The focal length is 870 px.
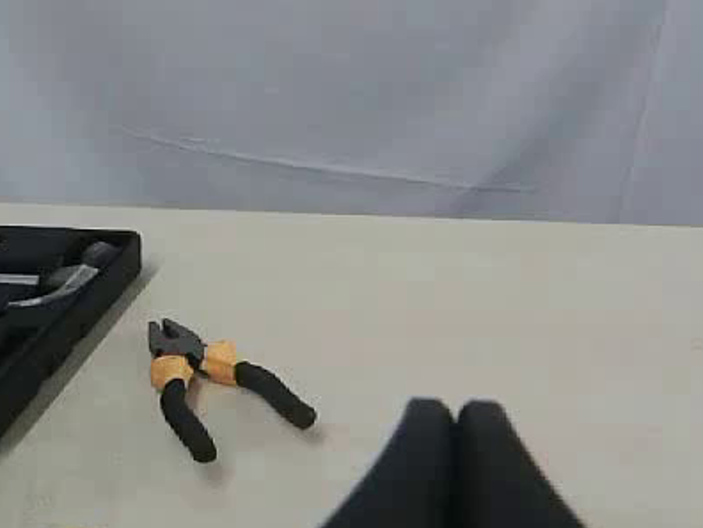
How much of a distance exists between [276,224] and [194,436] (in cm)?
27.7

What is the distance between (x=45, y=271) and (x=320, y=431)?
0.225 meters

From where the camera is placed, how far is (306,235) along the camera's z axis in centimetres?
66.8

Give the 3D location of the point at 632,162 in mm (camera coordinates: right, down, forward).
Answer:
(298, -107, 905)

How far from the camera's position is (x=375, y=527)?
0.271 ft

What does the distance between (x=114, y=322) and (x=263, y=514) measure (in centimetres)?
20.7

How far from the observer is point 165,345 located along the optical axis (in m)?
0.515

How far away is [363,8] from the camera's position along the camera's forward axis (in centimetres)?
87.6

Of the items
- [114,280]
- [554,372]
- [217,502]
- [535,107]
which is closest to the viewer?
[217,502]

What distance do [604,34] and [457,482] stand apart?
82.5 centimetres

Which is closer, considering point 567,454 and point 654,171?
point 567,454

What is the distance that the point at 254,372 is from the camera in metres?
0.488

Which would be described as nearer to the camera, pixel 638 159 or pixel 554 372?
pixel 554 372

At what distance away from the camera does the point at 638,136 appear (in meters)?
0.889

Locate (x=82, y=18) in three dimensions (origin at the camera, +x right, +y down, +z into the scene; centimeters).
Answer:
(-27.1, -24.9, 91.9)

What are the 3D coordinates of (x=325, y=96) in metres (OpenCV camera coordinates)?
(-0.027, -0.177, 0.930)

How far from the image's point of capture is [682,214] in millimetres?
921

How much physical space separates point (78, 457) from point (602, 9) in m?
0.637

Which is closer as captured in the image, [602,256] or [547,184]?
[602,256]

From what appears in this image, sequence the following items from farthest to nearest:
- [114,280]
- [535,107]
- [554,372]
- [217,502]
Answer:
[535,107] > [114,280] > [554,372] > [217,502]

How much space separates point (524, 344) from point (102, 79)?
0.616 metres

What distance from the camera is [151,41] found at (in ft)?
3.035

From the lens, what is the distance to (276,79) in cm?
92.9
